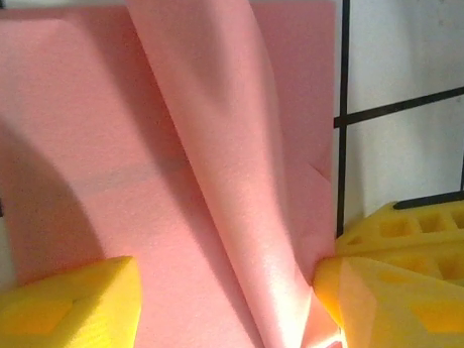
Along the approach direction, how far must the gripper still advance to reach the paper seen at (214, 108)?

1.3 cm

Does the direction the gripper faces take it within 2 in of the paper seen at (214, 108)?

Yes

